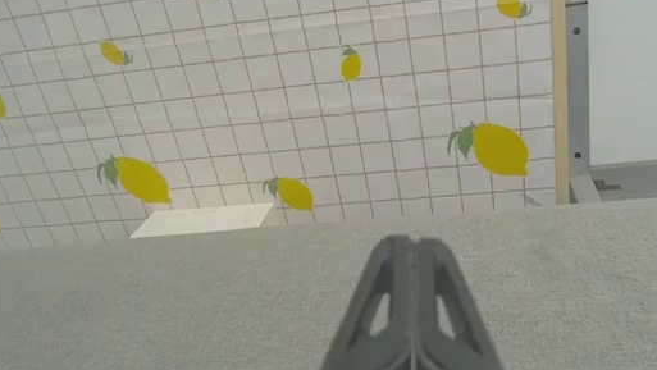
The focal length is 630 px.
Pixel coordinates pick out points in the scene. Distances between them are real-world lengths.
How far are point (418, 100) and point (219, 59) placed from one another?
28.7 cm

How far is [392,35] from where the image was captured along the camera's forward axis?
2.763ft

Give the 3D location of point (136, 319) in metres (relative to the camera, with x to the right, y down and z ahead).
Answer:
(-0.113, 0.080, 0.385)

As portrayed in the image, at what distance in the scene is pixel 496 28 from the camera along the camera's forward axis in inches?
31.75

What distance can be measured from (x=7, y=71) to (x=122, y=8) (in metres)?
0.226

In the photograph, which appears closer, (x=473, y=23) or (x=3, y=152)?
(x=473, y=23)

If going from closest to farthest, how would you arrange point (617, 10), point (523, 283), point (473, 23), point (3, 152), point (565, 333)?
point (565, 333)
point (523, 283)
point (473, 23)
point (617, 10)
point (3, 152)

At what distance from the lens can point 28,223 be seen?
3.685 ft

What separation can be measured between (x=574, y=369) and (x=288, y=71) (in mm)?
685

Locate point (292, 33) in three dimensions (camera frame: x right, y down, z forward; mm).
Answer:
(-47, -206, 873)

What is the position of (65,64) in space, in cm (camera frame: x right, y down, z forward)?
(-38.3, -17.7, 96.9)

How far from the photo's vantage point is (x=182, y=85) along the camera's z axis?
943mm

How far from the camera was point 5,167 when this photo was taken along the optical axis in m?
1.079

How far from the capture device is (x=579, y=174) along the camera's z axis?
3.302 feet

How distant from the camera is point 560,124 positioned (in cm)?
84.1

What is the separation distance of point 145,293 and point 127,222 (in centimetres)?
69.3

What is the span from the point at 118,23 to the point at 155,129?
0.162 m

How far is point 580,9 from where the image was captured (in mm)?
919

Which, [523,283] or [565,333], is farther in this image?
[523,283]

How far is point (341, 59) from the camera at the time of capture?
0.873 metres

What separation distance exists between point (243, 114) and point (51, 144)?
32.8cm

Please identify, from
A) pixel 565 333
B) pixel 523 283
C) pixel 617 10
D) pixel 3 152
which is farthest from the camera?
pixel 3 152

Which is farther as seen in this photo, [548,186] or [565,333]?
[548,186]
